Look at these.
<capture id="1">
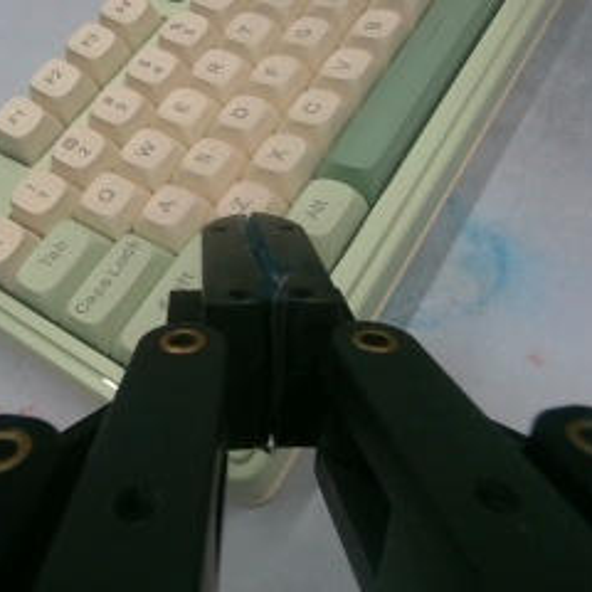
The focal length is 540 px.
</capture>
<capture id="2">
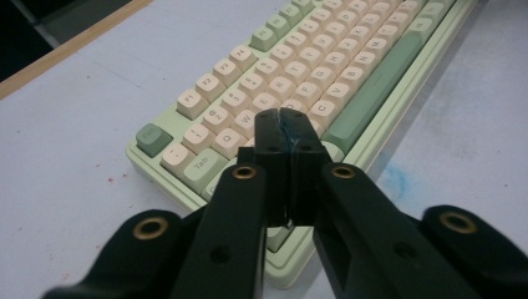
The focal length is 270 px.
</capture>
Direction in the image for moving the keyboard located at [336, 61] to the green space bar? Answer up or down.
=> down
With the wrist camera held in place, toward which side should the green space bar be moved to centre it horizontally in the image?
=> left
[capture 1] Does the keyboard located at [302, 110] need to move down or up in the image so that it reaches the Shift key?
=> down
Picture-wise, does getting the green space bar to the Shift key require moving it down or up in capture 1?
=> down
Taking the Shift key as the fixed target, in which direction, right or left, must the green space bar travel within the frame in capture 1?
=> left
